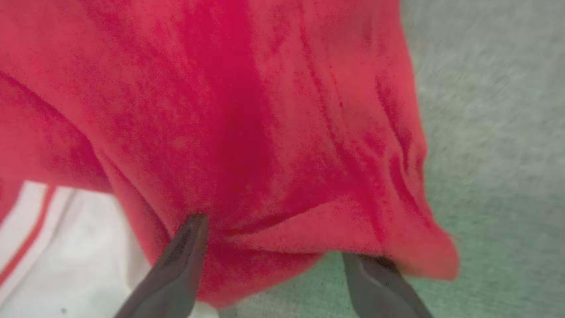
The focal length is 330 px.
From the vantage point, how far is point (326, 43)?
96 millimetres

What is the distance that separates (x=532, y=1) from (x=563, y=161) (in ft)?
0.17

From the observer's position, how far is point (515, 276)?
0.12 meters

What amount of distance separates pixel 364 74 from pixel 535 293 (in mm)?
98

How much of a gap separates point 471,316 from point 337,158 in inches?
3.11

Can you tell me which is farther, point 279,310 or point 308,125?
point 279,310

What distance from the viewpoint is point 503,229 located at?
0.11 m

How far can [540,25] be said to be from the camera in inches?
4.02

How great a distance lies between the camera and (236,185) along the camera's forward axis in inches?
4.17

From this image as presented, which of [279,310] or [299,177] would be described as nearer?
[299,177]

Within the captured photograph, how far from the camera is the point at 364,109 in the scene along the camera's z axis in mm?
98

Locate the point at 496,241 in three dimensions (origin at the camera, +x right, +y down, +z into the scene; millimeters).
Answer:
(73, 28, 114)

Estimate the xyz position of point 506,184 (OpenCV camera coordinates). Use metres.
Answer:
(0.074, 0.008, 0.110)

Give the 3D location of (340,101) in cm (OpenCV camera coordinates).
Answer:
(1.7, -1.7, 9.8)

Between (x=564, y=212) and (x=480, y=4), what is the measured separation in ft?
0.24

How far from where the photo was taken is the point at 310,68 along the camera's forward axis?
0.316 ft

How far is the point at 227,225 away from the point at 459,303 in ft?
0.29

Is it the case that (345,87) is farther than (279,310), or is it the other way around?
(279,310)

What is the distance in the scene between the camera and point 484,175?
0.11 meters

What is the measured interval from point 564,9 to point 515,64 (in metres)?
0.02

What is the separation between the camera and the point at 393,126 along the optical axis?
0.10m
